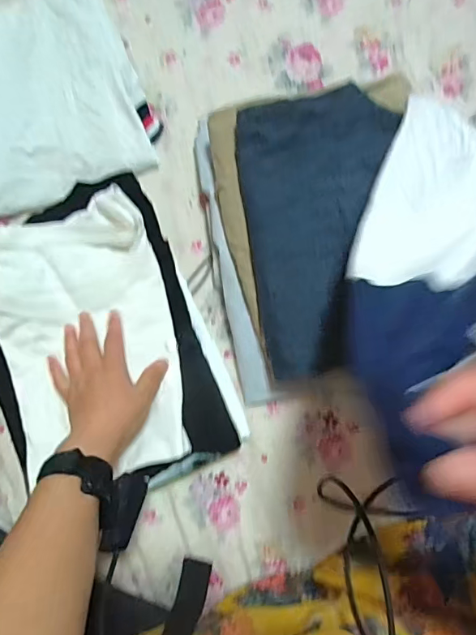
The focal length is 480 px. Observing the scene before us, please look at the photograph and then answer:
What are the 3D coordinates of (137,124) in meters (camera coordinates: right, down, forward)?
(-0.114, -0.214, 0.578)

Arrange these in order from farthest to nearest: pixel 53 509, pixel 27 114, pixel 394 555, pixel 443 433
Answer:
pixel 27 114 → pixel 394 555 → pixel 53 509 → pixel 443 433

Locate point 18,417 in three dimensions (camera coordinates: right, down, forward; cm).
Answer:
(-23.5, 10.8, 50.3)

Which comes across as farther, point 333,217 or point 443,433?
point 333,217

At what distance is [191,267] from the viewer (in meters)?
0.566

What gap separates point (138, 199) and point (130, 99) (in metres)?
0.124

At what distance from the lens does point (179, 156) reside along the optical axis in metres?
0.589

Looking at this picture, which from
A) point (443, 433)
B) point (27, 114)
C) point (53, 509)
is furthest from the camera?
point (27, 114)

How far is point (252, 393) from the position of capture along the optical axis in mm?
524

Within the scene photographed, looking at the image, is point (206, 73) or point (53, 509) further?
point (206, 73)

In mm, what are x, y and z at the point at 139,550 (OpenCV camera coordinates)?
(-109, 257, 501)

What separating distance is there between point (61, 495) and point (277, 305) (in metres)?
0.263

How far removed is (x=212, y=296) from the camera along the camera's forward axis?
562 mm

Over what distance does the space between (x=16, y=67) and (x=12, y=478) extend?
1.503ft

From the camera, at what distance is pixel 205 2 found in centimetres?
63.2

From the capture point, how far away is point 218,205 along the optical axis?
52.5cm

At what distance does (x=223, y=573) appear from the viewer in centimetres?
48.7

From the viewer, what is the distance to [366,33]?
621 mm

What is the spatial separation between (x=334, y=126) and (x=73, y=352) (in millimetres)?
347

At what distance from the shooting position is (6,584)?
29.8cm

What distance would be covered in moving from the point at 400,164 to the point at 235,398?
0.921 ft

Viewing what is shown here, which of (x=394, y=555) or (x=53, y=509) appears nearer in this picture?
(x=53, y=509)

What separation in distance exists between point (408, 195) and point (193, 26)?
35.9 centimetres
